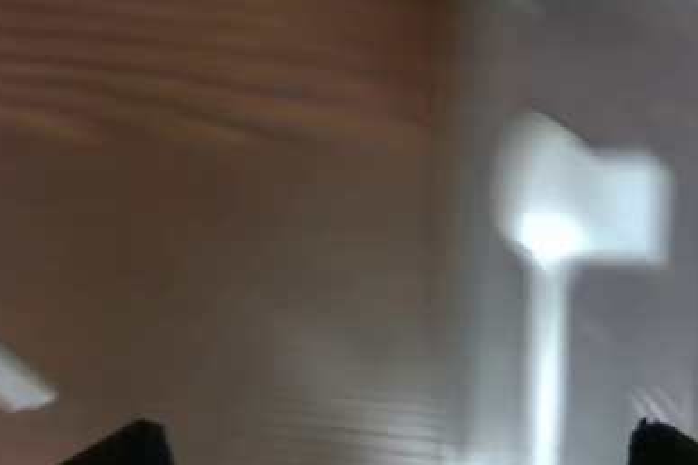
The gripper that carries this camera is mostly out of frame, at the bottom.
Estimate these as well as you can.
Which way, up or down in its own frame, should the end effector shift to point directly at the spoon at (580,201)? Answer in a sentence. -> For pointing at the spoon at (580,201), the required vertical shift in the gripper frame is down.
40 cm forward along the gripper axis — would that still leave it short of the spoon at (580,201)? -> No
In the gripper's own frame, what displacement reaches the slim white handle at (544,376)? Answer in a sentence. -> Shift 7.3 cm right, 10.3 cm down and 15.1 cm forward.
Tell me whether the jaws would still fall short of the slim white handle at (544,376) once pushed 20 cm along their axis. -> No
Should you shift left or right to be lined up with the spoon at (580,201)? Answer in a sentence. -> I'm going with right.
